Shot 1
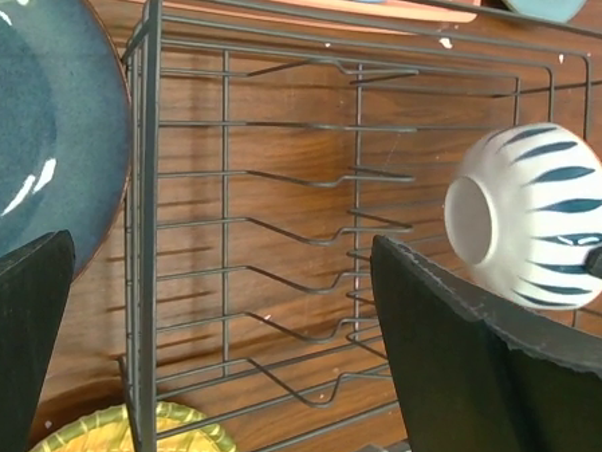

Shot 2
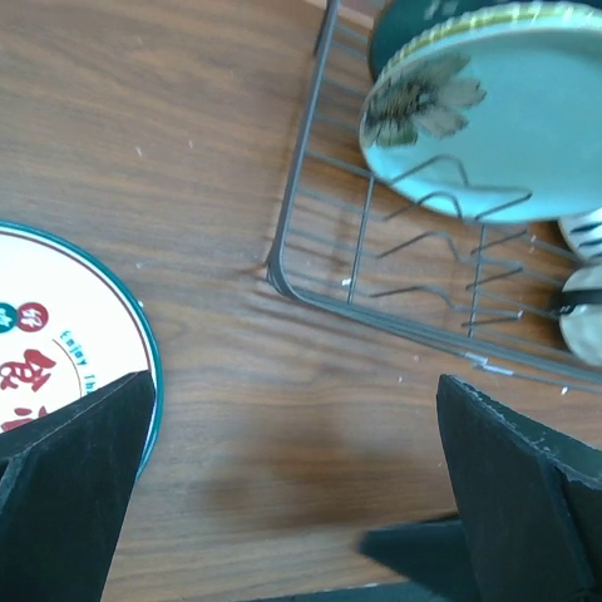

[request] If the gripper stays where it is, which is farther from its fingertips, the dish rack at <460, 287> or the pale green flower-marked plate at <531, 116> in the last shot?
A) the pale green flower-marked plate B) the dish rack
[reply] B
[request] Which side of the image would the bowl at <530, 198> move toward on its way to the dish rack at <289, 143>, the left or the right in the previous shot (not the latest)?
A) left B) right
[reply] A
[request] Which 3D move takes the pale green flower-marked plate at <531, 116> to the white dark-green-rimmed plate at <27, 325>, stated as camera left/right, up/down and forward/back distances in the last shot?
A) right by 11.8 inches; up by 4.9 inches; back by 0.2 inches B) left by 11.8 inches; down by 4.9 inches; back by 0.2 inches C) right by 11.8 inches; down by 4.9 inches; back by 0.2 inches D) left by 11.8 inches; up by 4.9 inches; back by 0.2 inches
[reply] B
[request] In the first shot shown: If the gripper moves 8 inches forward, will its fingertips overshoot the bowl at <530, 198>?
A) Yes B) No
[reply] A
